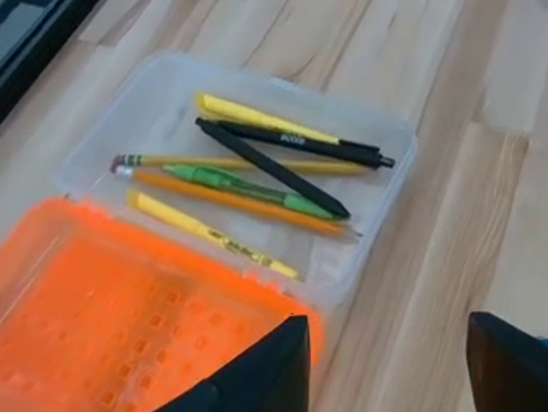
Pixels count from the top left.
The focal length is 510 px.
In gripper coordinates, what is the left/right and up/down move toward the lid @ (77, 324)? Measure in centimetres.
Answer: Go 18.1 centimetres to the left and 9.7 centimetres down.
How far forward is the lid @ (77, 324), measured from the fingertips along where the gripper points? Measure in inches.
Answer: It's 7.4 inches.
